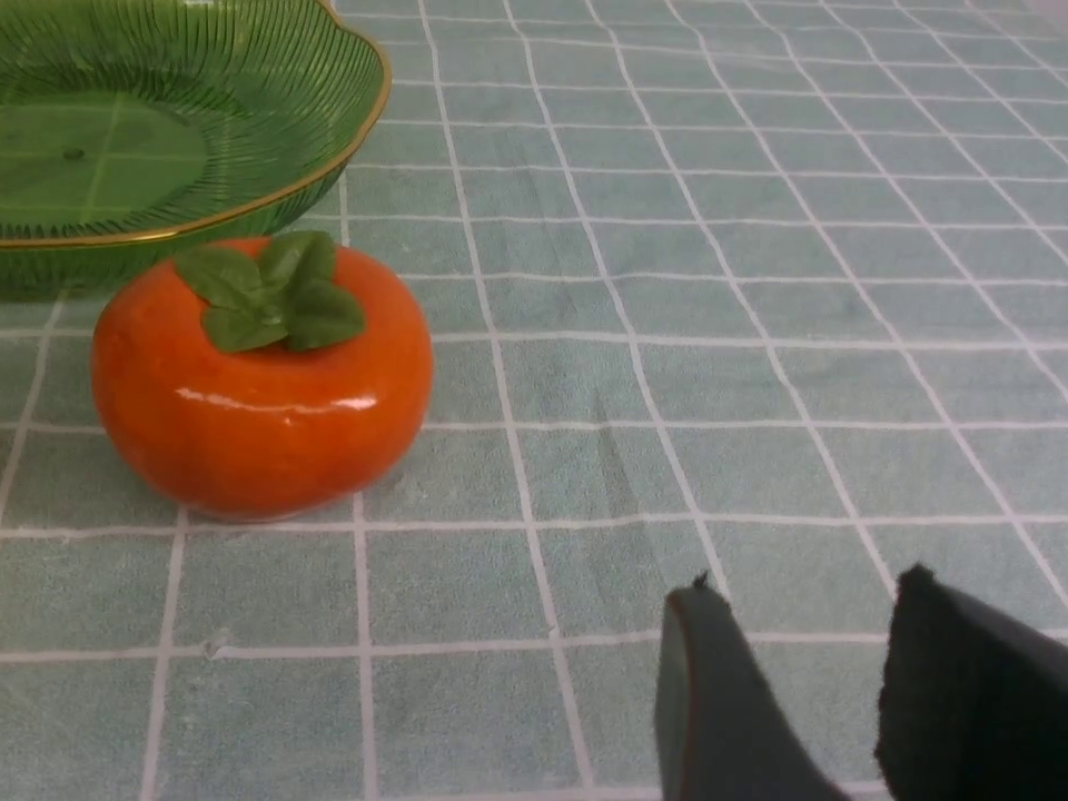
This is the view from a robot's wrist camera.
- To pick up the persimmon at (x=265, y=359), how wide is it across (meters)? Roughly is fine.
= 0.09
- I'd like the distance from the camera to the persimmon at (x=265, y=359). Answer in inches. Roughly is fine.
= 10
